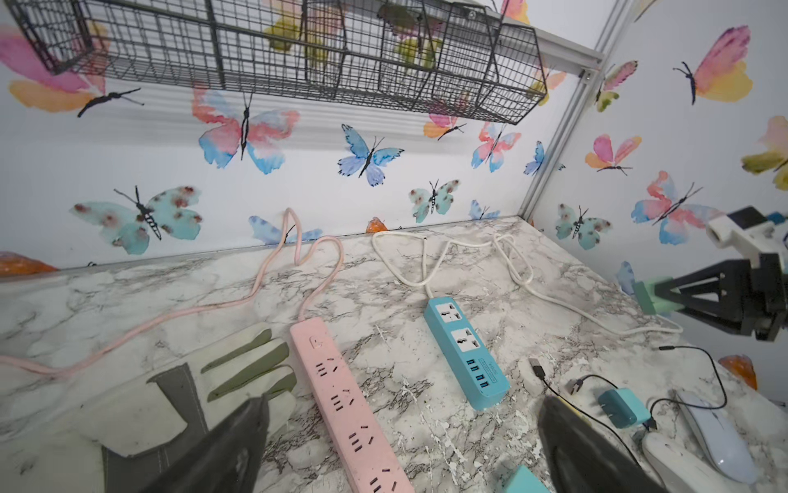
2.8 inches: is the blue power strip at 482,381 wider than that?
No

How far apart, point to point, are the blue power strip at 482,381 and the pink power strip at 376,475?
Going straight from the blue power strip at 482,381 to the pink power strip at 376,475 covers 6.6 inches.

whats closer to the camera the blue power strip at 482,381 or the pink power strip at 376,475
Between the blue power strip at 482,381 and the pink power strip at 376,475, the one more in the foreground is the pink power strip.

